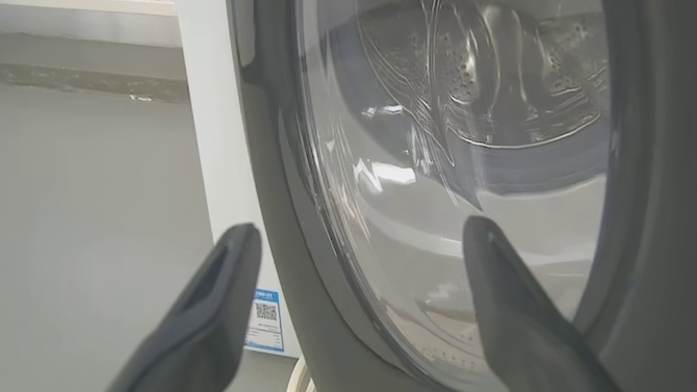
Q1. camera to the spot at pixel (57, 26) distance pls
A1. 141.5 cm

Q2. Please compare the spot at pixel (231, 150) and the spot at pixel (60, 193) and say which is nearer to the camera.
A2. the spot at pixel (231, 150)

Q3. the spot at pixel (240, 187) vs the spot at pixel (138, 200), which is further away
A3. the spot at pixel (138, 200)

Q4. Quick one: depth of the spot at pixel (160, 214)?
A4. 93.5 cm

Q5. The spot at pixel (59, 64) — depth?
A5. 132.2 cm

